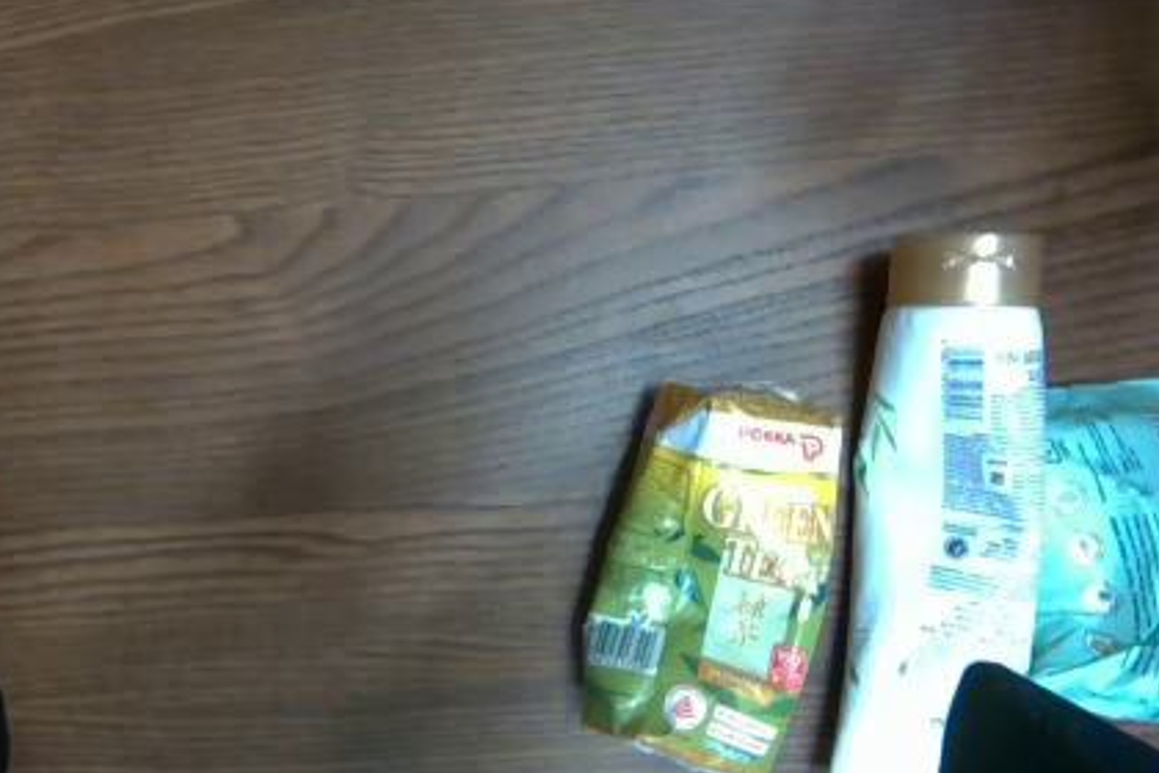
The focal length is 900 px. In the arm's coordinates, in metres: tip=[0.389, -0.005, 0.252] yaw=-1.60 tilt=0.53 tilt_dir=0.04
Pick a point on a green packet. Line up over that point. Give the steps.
Green packet: pixel (705, 622)
Spot straight below the gripper: (482, 531)
Error right in the image ≈ 0.078 m
Error up in the image ≈ -0.028 m
Image right, in the arm's axes = (cos(yaw), sin(yaw)) = (cos(-1.60), sin(-1.60)) = (-0.029, -1.000)
Image up, in the arm's axes = (-sin(yaw), cos(yaw)) = (1.000, -0.029)
Move = error right × image right + error up × image up = 0.078 × (-0.029, -1.000) + (-0.028) × (1.000, -0.029) = (-0.030, -0.077) m
New position = tip + move = (0.389, -0.005) + (-0.030, -0.077) = (0.359, -0.082) m
Distance to move = √((-0.030)² + (-0.077)²) = 0.083 m
Lined up to begin with (within 0.02 m)? 0.083 ≥ 0.02, so no
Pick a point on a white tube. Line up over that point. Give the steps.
White tube: pixel (947, 465)
Spot straight below the gripper: (482, 531)
Error right in the image ≈ 0.162 m
Error up in the image ≈ 0.027 m
Image right, in the arm's axes = (cos(yaw), sin(yaw)) = (cos(-1.60), sin(-1.60)) = (-0.029, -1.000)
Image up, in the arm's axes = (-sin(yaw), cos(yaw)) = (1.000, -0.029)
Move = error right × image right + error up × image up = 0.162 × (-0.029, -1.000) + 0.027 × (1.000, -0.029) = (0.022, -0.163) m
New position = tip + move = (0.389, -0.005) + (0.022, -0.163) = (0.411, -0.168) m
Distance to move = √(0.022² + (-0.163)²) = 0.164 m
Lined up to begin with (within 0.02 m)? 0.164 ≥ 0.02, so no
